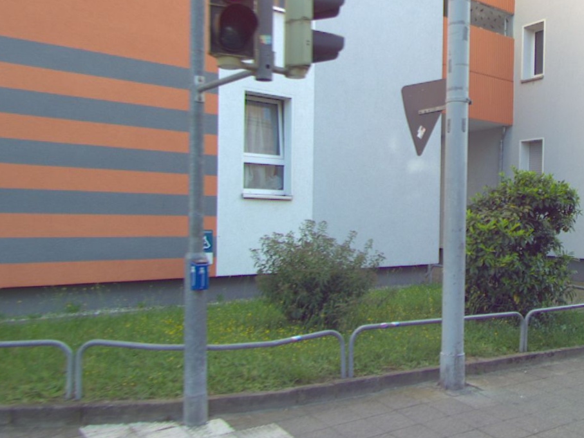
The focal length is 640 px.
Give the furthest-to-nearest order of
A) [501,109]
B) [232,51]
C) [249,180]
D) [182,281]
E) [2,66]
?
[501,109], [249,180], [182,281], [2,66], [232,51]

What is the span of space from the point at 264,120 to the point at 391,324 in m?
4.50

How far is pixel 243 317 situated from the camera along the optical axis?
766cm

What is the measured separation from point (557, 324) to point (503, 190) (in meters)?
1.75

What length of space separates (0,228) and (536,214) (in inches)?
254

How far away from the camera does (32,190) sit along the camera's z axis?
322 inches

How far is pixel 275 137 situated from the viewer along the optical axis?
1047cm

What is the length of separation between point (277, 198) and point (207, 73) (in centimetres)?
530

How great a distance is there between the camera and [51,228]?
831 centimetres

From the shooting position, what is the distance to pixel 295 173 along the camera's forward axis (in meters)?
10.2

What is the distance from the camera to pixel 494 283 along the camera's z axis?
7.56m

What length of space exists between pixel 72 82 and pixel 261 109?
288cm

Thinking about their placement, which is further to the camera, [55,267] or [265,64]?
[55,267]

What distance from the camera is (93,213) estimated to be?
8.57 metres

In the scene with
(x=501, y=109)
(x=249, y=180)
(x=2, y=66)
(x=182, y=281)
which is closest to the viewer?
(x=2, y=66)

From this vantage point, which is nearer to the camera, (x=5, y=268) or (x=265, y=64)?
(x=265, y=64)

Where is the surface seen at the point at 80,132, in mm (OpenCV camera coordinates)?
(-2577, -1031, 8465)

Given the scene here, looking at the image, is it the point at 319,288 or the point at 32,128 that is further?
the point at 32,128

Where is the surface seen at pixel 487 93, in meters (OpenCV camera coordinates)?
(4.75, -2.93, 15.00)

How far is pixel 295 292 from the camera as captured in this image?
22.6ft

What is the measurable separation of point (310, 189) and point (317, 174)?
286mm

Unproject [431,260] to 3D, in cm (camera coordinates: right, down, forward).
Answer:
(263, 75, 1176)

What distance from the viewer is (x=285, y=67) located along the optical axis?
13.2 ft
